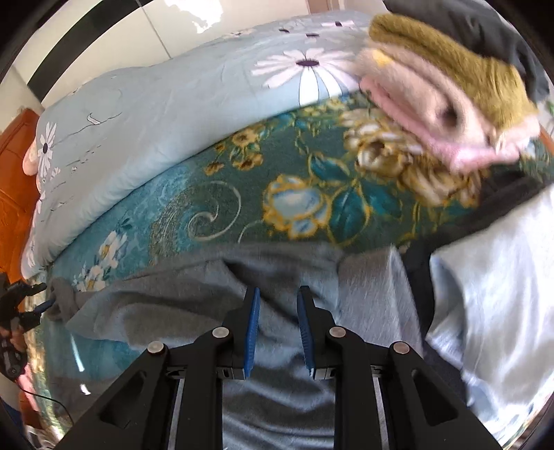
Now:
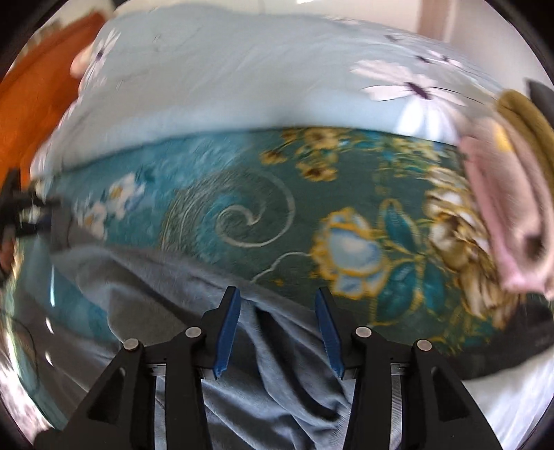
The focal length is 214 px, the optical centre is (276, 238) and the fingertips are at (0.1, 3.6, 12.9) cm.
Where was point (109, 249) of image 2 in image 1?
[112, 285]
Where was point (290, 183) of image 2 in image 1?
[231, 179]
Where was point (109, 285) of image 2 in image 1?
[121, 312]
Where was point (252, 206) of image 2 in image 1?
[209, 208]
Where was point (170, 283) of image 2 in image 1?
[165, 283]
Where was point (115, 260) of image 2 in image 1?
[119, 290]
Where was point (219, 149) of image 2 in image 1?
[173, 180]
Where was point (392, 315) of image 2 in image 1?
[349, 233]
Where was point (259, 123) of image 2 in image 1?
[195, 147]
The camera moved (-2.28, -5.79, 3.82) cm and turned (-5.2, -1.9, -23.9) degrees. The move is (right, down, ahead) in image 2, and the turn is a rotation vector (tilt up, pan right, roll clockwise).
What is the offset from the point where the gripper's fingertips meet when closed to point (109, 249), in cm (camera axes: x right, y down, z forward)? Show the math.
In image 1: (112, 285)
Lens distortion: too large to triangulate
Depth by eye ≈ 17.7 cm
Right of the camera ≈ -17.8 cm
Down from the camera ≈ 1.1 cm
From the fingertips = (right, down, depth) - fingertips = (-17.8, 1.1, 17.7) - (0.1, 3.6, 12.9) = (-17.9, -2.5, 4.8) cm
Between the fingers? no
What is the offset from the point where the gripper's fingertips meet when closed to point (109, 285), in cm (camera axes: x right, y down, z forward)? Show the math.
In image 1: (121, 312)
Lens distortion: too large to triangulate
Depth by eye ≈ 16.2 cm
Right of the camera ≈ -16.7 cm
Down from the camera ≈ 4.7 cm
From the fingertips = (right, down, depth) - fingertips = (-16.7, 4.7, 16.2) - (0.1, 3.6, 12.9) = (-16.8, 1.1, 3.3) cm
Between the fingers? no
